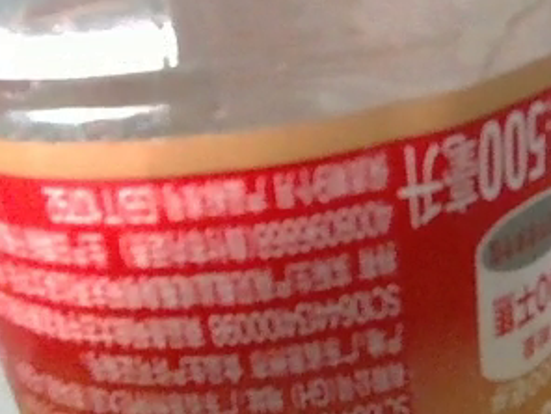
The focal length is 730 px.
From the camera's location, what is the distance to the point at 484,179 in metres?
0.049

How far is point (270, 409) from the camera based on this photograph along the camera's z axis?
0.051m

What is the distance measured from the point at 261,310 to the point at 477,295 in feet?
0.051

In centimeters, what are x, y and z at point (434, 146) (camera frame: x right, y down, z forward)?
(1.0, -0.4, 4.7)

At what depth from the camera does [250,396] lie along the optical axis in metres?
0.051

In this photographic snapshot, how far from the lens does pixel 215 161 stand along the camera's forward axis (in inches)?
1.81

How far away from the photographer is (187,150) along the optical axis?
46 millimetres

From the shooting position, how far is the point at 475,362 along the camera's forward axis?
0.174 ft

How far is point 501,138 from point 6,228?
0.035 metres

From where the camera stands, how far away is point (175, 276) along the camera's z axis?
0.160ft

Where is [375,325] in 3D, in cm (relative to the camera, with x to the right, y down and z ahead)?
(0.7, 0.8, 5.0)

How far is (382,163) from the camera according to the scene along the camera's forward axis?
0.047 meters

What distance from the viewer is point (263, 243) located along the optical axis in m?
0.048

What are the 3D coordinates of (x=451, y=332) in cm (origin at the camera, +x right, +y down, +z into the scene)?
(1.3, 0.9, 5.2)
